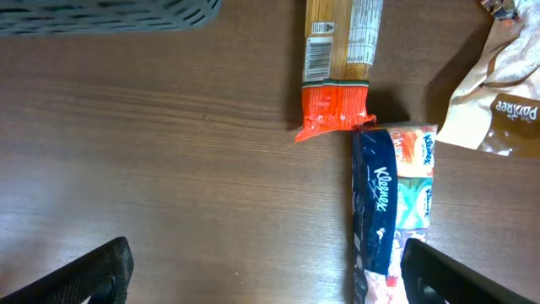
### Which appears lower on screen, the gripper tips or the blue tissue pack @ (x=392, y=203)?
the gripper tips

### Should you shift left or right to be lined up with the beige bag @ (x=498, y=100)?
right

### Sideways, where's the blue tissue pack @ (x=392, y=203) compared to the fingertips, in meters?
right by 0.123

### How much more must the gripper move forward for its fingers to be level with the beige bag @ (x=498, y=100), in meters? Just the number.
0.211

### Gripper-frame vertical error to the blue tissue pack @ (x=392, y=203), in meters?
down by 0.087

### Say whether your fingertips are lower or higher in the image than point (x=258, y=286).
higher

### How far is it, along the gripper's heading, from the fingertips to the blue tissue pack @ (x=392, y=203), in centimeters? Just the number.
15.3

